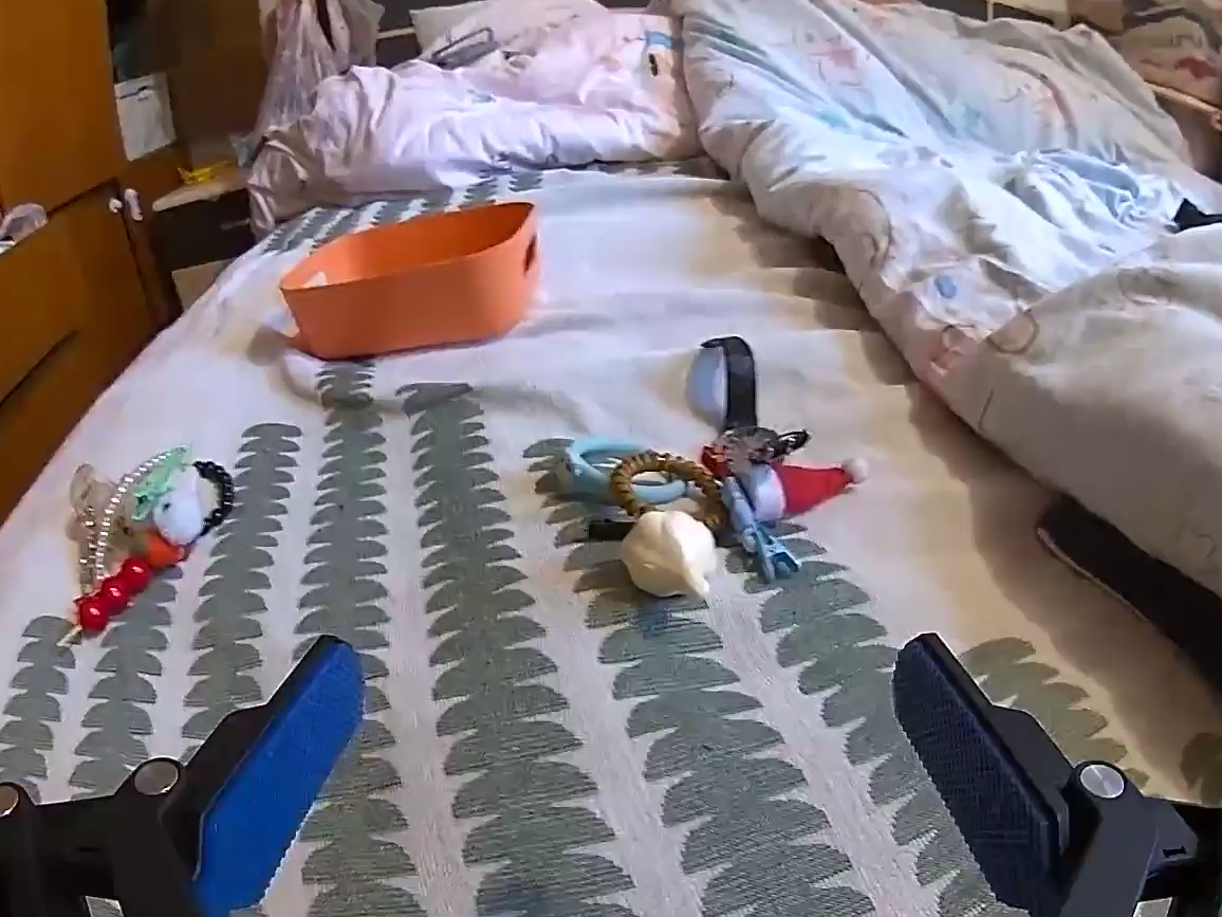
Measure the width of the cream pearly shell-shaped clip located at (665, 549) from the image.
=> 35 millimetres
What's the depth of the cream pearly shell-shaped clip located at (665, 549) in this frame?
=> 236 millimetres
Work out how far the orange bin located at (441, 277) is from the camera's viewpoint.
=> 419 millimetres
